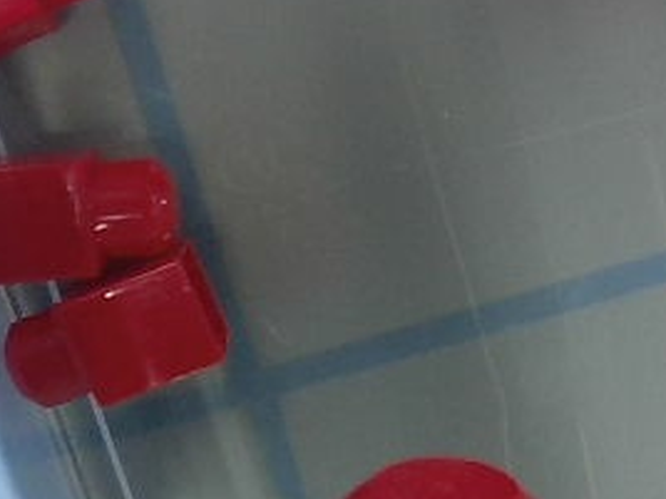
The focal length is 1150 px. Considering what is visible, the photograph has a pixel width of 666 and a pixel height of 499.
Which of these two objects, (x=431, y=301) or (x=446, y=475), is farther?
(x=431, y=301)

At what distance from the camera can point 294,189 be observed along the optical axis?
338 millimetres

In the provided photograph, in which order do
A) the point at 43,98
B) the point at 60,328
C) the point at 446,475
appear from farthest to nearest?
the point at 43,98 → the point at 60,328 → the point at 446,475

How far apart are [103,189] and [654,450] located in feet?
0.624

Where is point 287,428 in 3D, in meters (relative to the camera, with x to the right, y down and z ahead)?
(-0.014, 0.055, 0.351)

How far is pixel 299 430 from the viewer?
351 mm

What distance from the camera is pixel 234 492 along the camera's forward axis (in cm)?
35.3

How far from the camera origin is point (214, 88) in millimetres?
331

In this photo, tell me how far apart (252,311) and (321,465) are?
0.054m

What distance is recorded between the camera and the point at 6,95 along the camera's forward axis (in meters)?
0.327

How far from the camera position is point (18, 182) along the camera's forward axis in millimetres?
296

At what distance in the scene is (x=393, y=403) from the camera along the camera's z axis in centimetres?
35.2

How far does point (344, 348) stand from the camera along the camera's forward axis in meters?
0.348

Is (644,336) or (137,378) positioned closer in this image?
(137,378)

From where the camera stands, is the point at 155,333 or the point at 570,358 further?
the point at 570,358

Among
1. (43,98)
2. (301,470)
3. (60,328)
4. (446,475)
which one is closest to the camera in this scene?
(446,475)

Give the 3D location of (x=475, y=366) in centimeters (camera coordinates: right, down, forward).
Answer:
(4.4, 3.6, 35.2)

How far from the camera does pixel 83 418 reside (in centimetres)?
34.4

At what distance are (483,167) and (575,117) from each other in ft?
0.100

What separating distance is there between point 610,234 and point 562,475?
7.8 centimetres

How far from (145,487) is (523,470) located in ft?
0.388

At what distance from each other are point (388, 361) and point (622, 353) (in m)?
0.073

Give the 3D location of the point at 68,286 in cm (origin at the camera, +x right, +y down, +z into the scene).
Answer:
(-7.2, 1.0, 31.3)
